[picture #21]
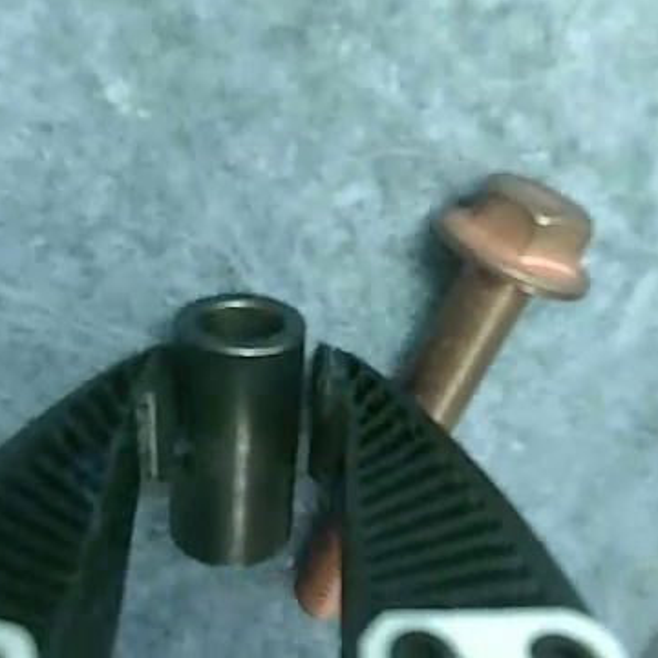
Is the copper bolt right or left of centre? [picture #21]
right

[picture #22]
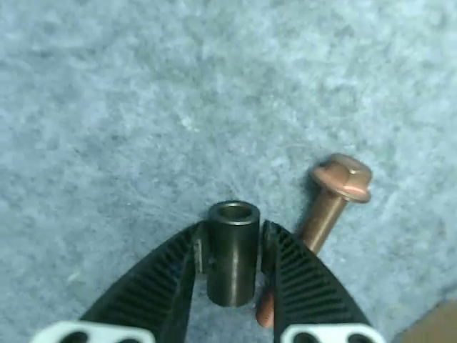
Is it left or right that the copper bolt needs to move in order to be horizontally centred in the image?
left

